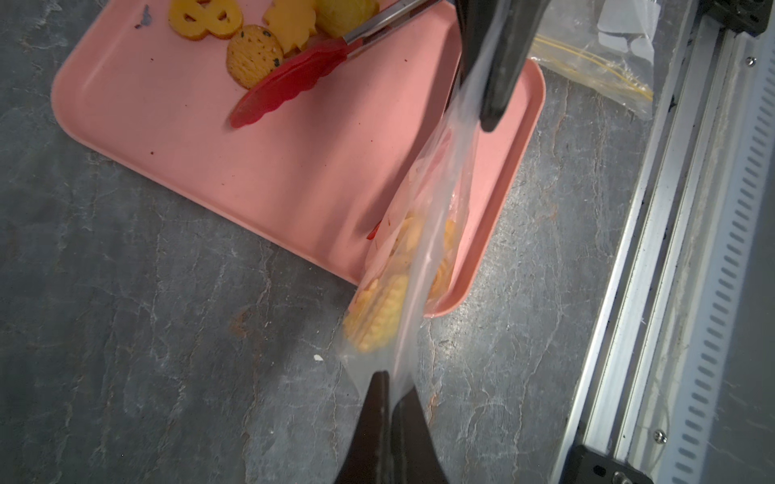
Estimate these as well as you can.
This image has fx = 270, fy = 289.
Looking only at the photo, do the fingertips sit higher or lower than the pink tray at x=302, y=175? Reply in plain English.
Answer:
In the photo, the fingertips appear lower than the pink tray at x=302, y=175.
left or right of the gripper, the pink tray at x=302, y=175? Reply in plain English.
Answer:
Left, judging by the image.
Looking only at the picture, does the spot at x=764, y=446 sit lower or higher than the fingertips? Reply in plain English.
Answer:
The spot at x=764, y=446 is lower in the picture.
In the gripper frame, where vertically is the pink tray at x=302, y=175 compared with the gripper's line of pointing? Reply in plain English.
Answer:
3.4 cm up.
